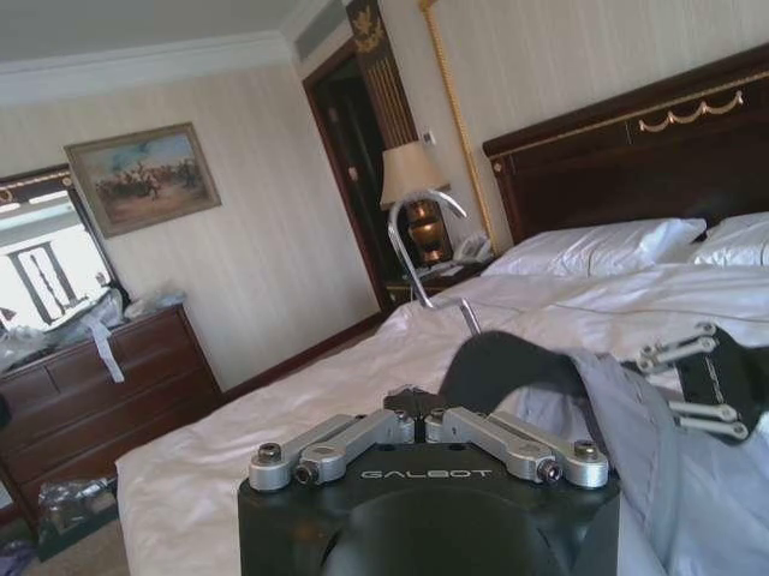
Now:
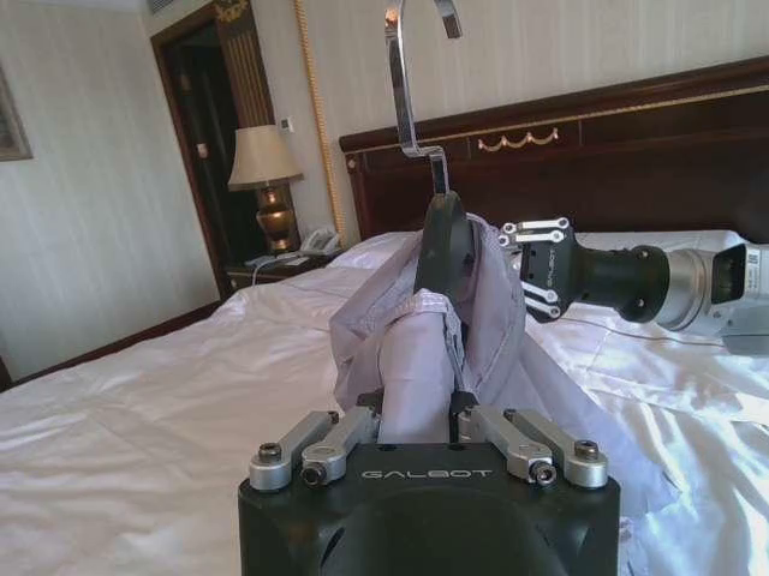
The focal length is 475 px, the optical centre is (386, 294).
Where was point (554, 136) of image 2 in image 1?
[738, 100]
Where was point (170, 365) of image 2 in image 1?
[346, 383]
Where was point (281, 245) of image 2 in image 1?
[434, 256]
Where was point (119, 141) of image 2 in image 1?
[284, 177]
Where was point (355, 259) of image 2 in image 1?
[510, 265]
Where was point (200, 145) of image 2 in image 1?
[351, 169]
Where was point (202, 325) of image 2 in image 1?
[370, 343]
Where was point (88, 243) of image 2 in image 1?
[267, 270]
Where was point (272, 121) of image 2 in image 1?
[415, 137]
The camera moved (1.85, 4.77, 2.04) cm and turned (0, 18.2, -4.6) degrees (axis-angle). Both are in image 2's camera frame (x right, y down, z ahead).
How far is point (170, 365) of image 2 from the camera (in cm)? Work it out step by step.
In image 1: (346, 383)
Lens distortion: small
Corrected for the turn = (346, 383) rotated by (0, -18.2, 4.6) degrees = (176, 380)
Shift in y = 380 - 365 = 15 px
Pixels from centre = 380 - 294 = 86 px
Depth = (focal length * move down - pixels from centre * move ahead) / shift = (475 * 4.77 - 86 * 2.04) / 15 = (2265.75 - 175.44) / 15 = 2090.31 / 15 = 139.4 cm
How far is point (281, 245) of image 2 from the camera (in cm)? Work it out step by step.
In image 1: (434, 256)
Lens distortion: small
Corrected for the turn = (434, 256) rotated by (0, -18.2, 4.6) degrees = (284, 253)
Shift in y = 253 - 245 = 8 px, too small to triangulate
Depth by eye ≈ 286.5 cm
